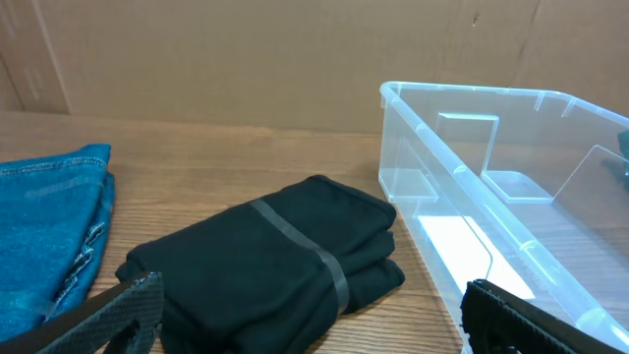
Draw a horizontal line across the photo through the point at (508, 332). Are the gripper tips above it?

Yes.

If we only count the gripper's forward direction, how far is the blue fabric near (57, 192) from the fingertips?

The along-axis distance from the fingertips to the blue fabric near (57, 192) works out to 21.0 centimetres.

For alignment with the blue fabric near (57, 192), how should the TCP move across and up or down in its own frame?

To center the blue fabric near (57, 192) on the tool axis, the gripper moves 26.2 centimetres to the left and 8.2 centimetres down.

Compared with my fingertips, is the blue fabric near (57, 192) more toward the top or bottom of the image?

The blue fabric near (57, 192) is nearer the top of the image than the fingertips.

